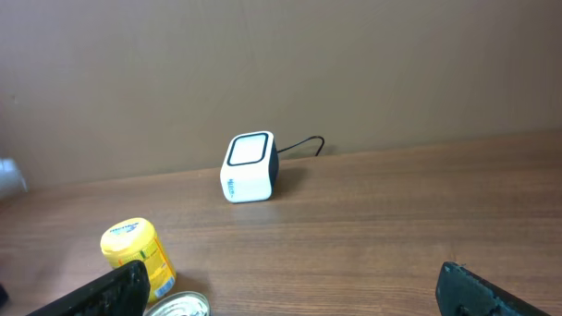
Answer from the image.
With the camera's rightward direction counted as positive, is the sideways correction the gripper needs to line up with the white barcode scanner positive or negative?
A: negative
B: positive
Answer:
A
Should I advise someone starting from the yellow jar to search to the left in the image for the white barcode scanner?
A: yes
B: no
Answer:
B
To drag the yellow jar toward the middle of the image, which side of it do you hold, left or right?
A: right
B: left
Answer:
A
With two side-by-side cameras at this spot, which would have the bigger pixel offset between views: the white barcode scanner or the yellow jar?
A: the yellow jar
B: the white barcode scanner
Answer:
A
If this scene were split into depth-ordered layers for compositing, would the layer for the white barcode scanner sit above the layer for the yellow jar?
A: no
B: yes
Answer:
A
